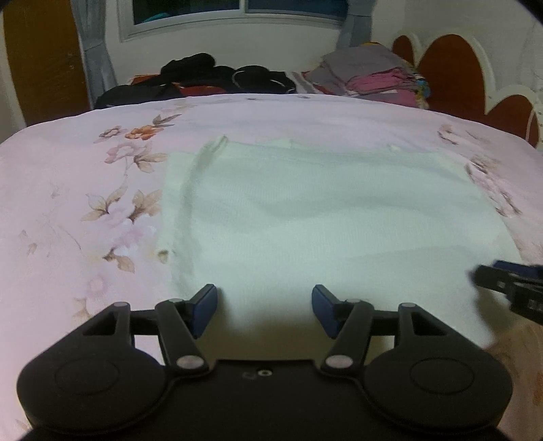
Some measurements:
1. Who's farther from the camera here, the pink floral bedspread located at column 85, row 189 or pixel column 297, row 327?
My answer is the pink floral bedspread located at column 85, row 189.
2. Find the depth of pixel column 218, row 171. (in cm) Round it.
Pixel column 218, row 171 sits about 26cm away.
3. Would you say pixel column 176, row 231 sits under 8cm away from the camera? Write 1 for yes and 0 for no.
0
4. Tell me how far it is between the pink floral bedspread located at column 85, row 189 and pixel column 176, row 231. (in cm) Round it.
Somewhere around 16cm.
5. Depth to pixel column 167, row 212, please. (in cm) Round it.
Its depth is about 22cm.
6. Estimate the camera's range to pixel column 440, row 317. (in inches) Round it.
It's about 6in away.
